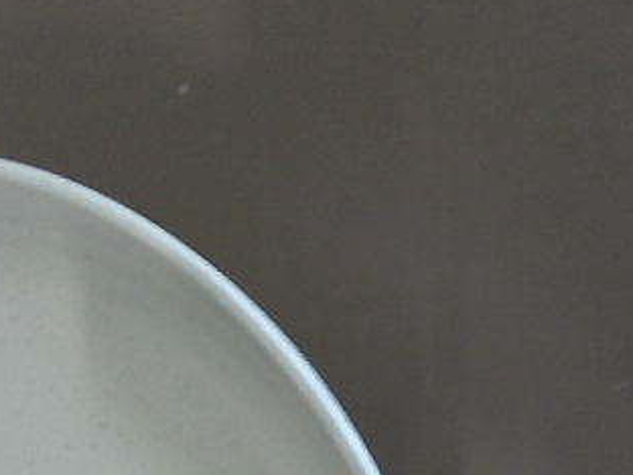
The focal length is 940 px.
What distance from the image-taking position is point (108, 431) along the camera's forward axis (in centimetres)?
19.7

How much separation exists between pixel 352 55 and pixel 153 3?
0.05 metres

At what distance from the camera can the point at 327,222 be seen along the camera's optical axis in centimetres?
21.1

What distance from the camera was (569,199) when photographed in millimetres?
191

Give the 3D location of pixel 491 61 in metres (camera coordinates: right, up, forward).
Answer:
(0.036, 0.036, 0.193)

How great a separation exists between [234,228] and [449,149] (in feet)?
0.18

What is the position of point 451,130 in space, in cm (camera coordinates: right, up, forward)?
(2.9, 2.3, 19.8)

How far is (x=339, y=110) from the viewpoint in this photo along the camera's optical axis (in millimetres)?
206

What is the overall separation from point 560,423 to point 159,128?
0.11 metres

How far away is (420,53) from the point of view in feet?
0.65

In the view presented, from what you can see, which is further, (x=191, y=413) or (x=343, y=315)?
(x=343, y=315)

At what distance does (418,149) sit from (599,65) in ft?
0.13

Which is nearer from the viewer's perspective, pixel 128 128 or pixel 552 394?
pixel 552 394

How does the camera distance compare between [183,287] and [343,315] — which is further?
[343,315]

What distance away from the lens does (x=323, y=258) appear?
212mm

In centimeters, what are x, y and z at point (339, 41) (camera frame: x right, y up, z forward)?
(0.5, 4.3, 20.4)

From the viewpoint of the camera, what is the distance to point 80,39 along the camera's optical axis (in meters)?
0.23

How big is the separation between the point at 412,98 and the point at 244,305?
5.7cm

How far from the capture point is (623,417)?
0.630 ft

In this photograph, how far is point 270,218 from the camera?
21.5 centimetres
